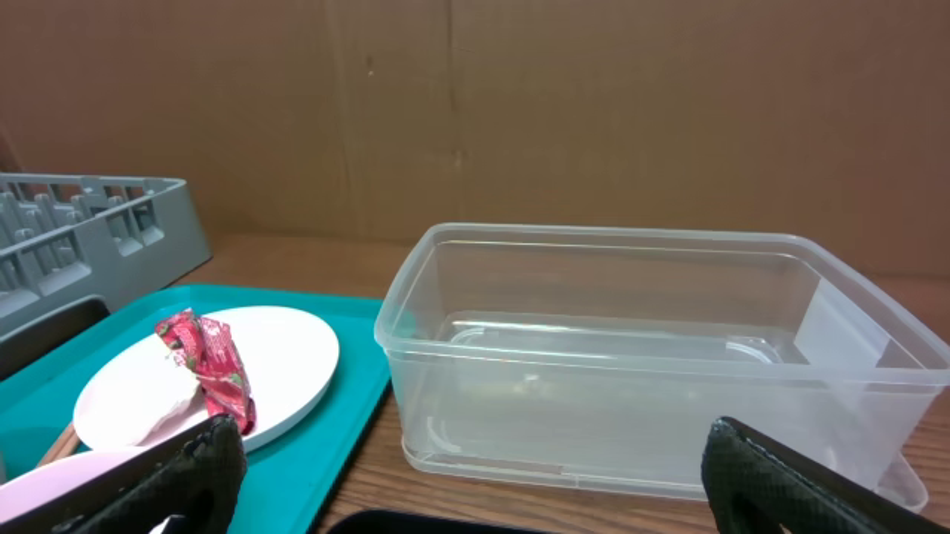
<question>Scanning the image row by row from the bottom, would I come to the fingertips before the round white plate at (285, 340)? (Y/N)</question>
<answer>Y</answer>
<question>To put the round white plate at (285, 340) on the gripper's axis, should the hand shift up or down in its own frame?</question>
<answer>Down</answer>
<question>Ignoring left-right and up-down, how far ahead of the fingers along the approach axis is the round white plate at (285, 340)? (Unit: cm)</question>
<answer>Approximately 29.1 centimeters</answer>
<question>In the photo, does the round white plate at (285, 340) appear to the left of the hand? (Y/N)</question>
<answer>Y</answer>
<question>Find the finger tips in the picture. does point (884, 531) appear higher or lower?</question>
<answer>Lower</answer>
